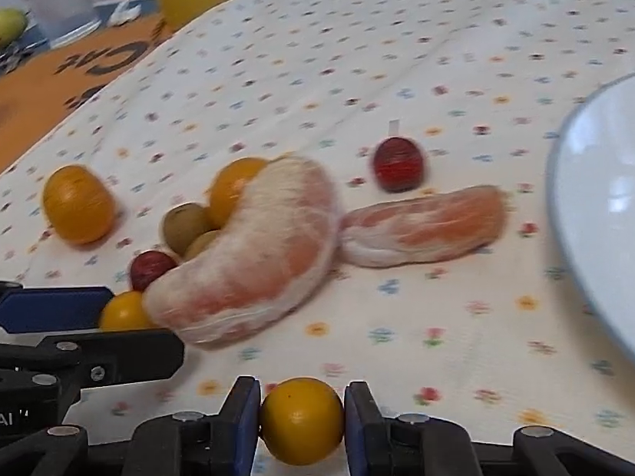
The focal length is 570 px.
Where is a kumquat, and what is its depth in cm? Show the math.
Pixel: (302, 421)
Endpoints: (302, 377), (302, 466)
Size in the image = 466 - 377 = 89 px
Physical size ≈ 2.1 cm
Depth = focal length × physical size / size in the image = 570 × 2.1 / 89 = 13.4 cm
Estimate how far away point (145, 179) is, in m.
0.333
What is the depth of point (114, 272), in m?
0.276
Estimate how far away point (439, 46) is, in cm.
34.3
